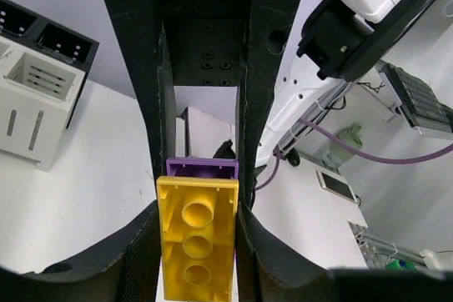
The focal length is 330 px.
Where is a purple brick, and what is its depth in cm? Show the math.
Location: (178, 166)
Edges: (166, 166), (237, 169)
Apparent span = √((237 - 166)² + (169 - 166)²) = 71 px
Physical span ≈ 3.1 cm
Distance = focal length · physical span / apparent span = 330 · 3.1 / 71 = 14.4 cm
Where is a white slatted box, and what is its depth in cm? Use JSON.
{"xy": [11, 95], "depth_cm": 41.2}
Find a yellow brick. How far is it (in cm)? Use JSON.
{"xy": [197, 207], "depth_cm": 13.4}
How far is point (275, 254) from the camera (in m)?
0.088
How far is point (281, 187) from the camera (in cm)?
85.3
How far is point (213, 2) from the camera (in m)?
0.142
